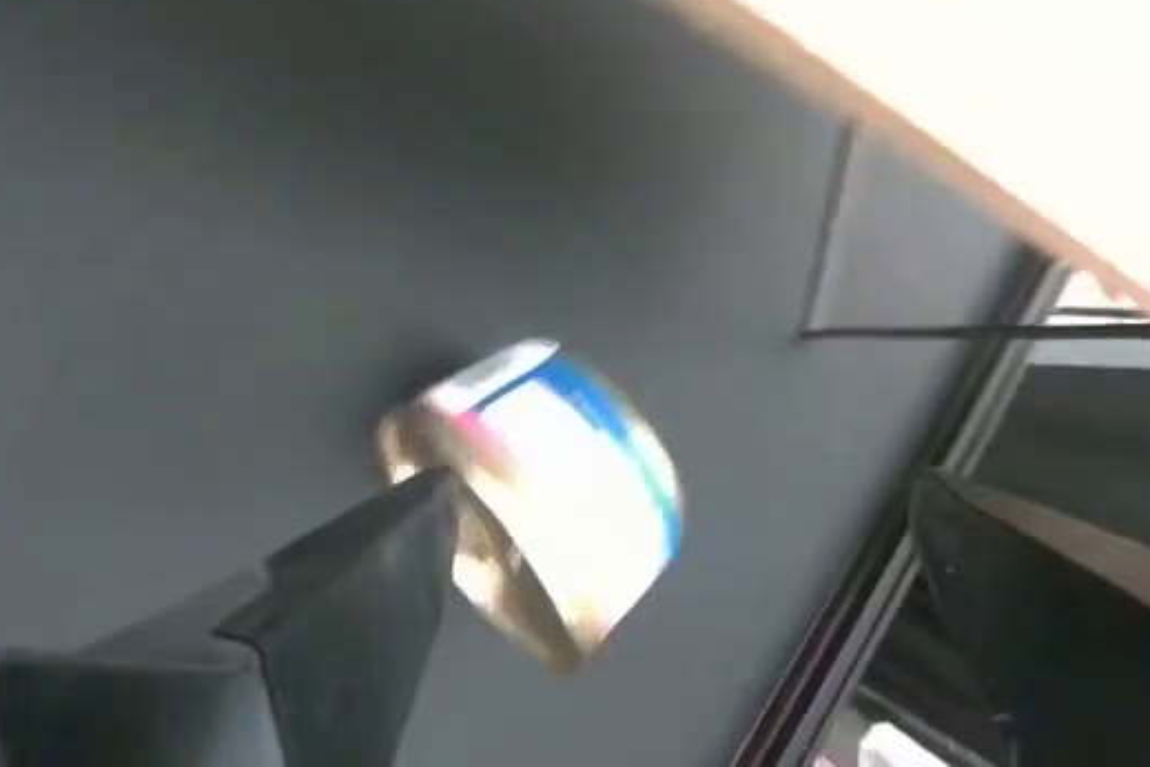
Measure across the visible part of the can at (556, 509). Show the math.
True size ≈ 7.4 cm
Edges: (466, 370), (623, 613)
Size in pixels = sqrt((623 - 466)^2 + (613 - 370)^2) = 289 px
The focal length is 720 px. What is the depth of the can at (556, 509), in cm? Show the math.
Distance from the camera = focal length * true size / size in pixels = 720 * 7.4 / 289 = 18.4 cm
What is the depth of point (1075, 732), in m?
0.069
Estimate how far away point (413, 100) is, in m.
0.222
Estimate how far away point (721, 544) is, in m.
0.300
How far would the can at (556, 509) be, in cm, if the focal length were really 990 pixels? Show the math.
Distance from the camera = focal length * true size / size in pixels = 990 * 7.4 / 289 = 25.3 cm
